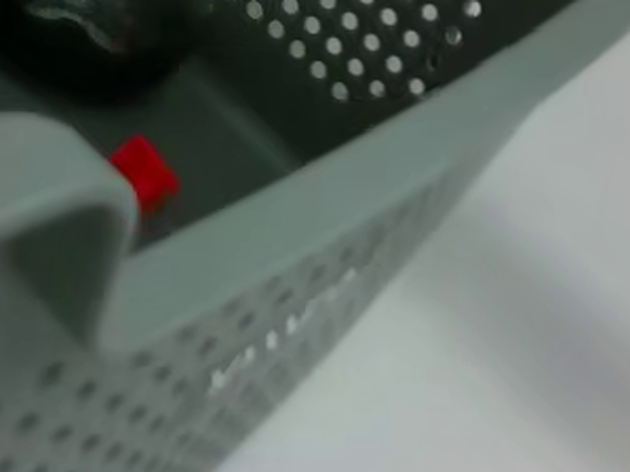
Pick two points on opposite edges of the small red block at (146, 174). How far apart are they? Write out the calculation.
True size ≈ 2.2 cm
Endpoints: (126, 139), (163, 203)
Size in pixels = √((163 - 126)² + (203 - 139)²) = 74 px
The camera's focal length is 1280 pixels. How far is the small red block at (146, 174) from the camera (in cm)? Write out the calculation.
Depth = focal length · true size / size in pixels = 1280 · 2.2 / 74 = 38.1 cm
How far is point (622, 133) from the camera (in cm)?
54.4
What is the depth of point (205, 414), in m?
0.228
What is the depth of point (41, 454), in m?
0.169
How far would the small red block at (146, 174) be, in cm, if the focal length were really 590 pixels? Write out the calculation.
Depth = focal length · true size / size in pixels = 590 · 2.2 / 74 = 17.5 cm
